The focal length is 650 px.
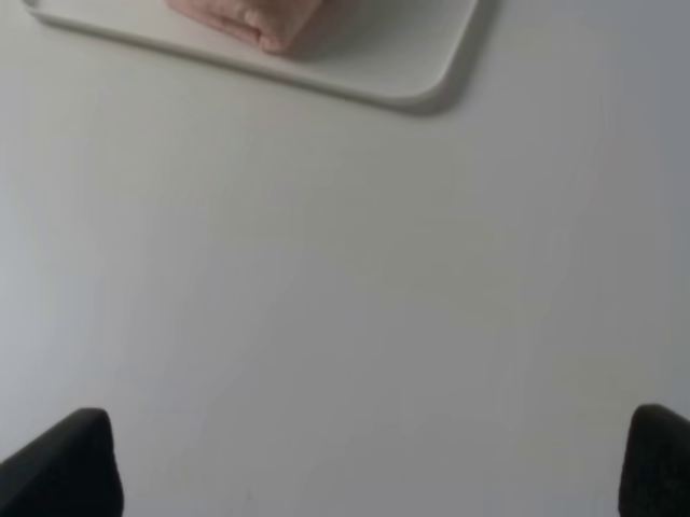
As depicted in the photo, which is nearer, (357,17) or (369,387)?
(369,387)

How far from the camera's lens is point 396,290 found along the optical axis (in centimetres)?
39.6

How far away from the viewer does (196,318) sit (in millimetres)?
390

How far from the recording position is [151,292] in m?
0.399

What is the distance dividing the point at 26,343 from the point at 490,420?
0.269 m

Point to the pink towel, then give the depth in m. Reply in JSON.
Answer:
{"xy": [252, 16], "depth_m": 0.472}

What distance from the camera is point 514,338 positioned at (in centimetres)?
38.0

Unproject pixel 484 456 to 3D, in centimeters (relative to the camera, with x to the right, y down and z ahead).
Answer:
(7.2, 10.3, 34.8)

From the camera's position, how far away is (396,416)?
0.358 m

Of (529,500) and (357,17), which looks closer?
(529,500)

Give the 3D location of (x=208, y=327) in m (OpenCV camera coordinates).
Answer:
(-0.082, 0.039, 0.387)

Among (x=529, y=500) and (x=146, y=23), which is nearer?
(x=529, y=500)

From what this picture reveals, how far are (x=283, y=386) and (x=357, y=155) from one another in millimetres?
166

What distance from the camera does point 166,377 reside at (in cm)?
37.4

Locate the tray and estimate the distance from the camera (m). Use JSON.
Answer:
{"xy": [399, 65], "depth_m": 0.482}

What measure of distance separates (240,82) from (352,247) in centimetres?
15.8

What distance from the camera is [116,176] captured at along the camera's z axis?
43.8 cm

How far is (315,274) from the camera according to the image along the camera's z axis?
1.320 ft

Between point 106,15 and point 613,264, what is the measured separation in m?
0.402
